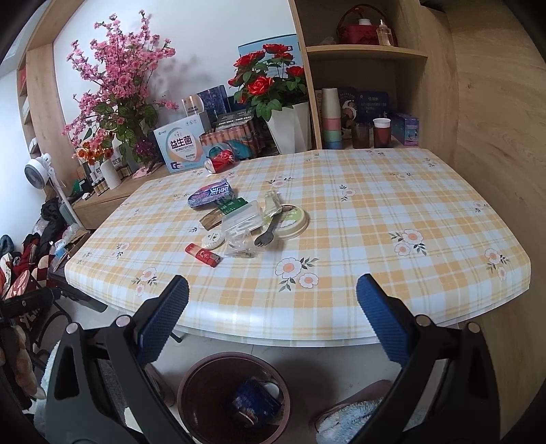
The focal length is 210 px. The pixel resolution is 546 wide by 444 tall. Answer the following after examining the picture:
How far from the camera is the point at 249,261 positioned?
0.33 meters

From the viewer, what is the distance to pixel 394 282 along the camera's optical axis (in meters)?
0.24

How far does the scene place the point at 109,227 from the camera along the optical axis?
1.788 ft

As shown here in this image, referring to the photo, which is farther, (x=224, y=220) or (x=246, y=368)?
(x=246, y=368)

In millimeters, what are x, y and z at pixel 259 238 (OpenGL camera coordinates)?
(-21, -31, -325)

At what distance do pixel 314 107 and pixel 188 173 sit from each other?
0.52 meters

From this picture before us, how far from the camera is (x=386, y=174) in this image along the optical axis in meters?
0.47

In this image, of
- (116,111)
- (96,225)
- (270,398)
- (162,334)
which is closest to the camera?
(162,334)

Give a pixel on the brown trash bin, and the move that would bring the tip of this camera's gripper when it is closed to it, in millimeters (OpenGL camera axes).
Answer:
[204,376], offset (-173, -355, -266)

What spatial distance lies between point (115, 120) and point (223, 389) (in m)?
1.29

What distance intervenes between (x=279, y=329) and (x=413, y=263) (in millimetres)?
211

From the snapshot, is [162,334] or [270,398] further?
[270,398]

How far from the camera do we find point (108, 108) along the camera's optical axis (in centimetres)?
78.8

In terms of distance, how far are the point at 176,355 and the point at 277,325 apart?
27.45 inches

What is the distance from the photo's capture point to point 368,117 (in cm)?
78.5

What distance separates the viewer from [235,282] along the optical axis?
0.980ft

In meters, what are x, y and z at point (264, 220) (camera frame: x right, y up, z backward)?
(-0.016, -0.002, -0.369)

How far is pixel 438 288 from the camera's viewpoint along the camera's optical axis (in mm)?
207
